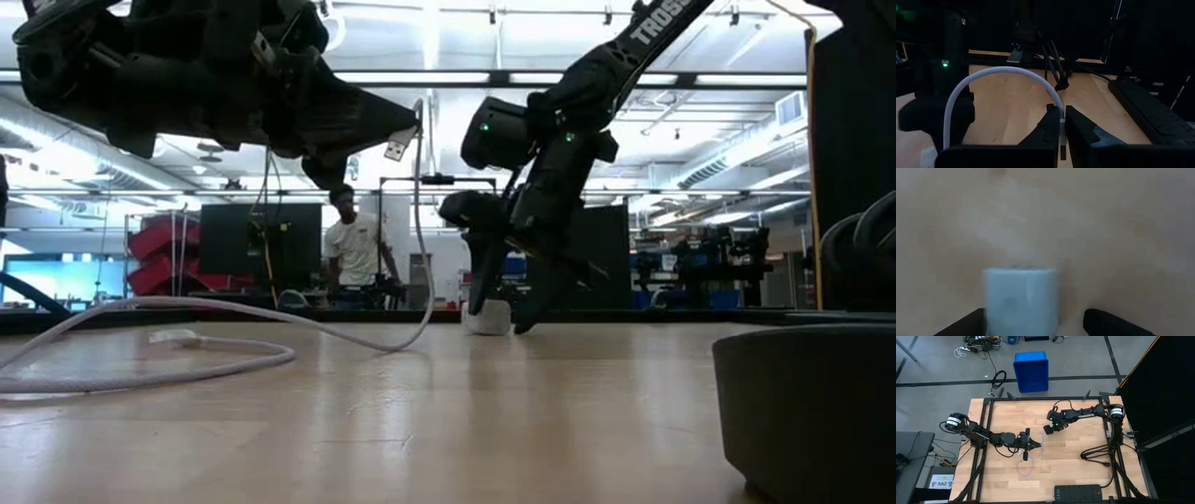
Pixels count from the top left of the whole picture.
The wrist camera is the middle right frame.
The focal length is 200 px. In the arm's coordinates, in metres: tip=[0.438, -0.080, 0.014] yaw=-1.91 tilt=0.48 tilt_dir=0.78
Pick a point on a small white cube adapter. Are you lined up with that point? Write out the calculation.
Small white cube adapter: pixel (1020, 314)
Going straight down, the gripper lands at: (1038, 313)
Offset right in the image ≈ -0.003 m
Offset up in the image ≈ 0.004 m
Image right, in the arm's axes = (cos(yaw), sin(yaw)) = (cos(-1.91), sin(-1.91)) = (-0.333, -0.943)
Image up, in the arm's axes = (-sin(yaw), cos(yaw)) = (0.943, -0.333)
Move = offset right * image right + offset up * image up = -0.003 * (-0.333, -0.943) + 0.004 * (0.943, -0.333) = (0.005, 0.001) m
Goal = tip + move = (0.438, -0.080) + (0.005, 0.001) = (0.443, -0.079) m
Length of the move = sqrt(0.005^2 + 0.001^2) = 0.005 m
Lined up (within 0.02 m)? 0.005 < 0.02, so yes
